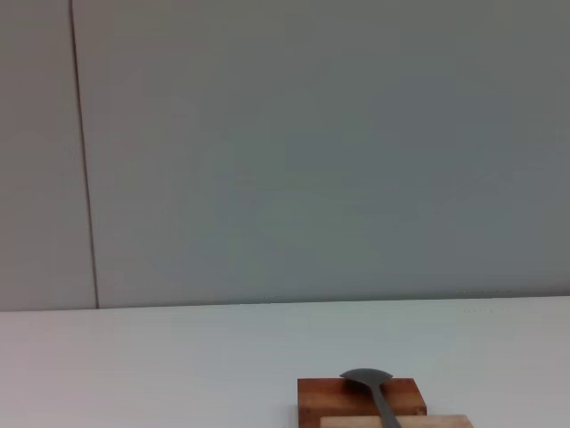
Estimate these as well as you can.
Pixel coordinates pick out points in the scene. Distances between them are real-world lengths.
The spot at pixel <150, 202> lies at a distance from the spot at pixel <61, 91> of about 11 cm.
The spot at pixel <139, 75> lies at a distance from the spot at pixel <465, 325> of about 30 cm.
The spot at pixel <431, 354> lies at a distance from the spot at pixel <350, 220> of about 13 cm.
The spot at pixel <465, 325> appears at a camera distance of 40 cm.
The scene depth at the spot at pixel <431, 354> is 35 cm.
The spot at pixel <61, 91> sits 41 cm from the camera.
